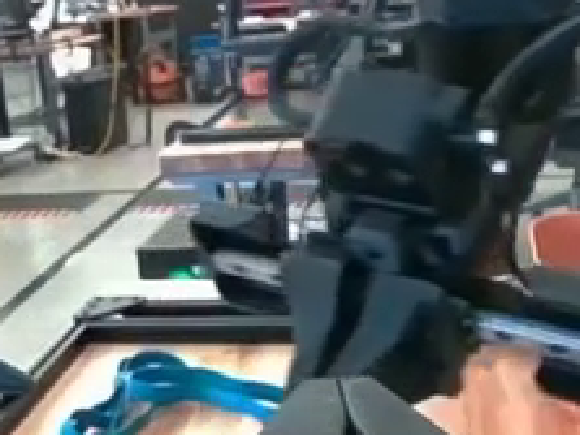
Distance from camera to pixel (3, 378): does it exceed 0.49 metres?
Yes

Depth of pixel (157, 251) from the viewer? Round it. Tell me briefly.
Close to 2.4 metres.

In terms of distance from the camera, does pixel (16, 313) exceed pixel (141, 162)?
No

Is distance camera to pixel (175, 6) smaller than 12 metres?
Yes

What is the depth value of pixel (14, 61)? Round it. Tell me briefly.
Estimated at 5.6 metres.

